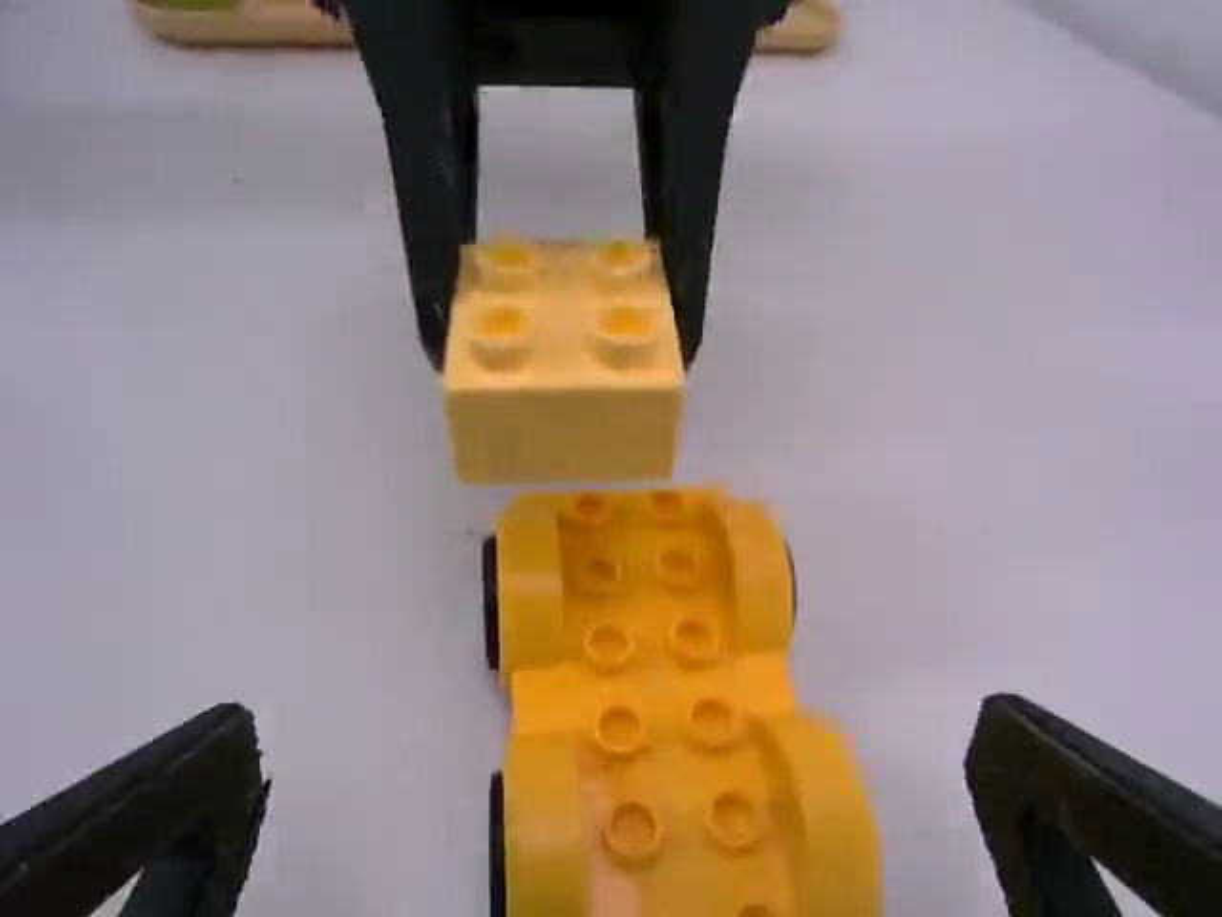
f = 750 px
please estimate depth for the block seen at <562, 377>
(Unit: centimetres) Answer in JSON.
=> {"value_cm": 10.0}
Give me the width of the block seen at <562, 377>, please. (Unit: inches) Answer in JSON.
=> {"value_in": 1.2}
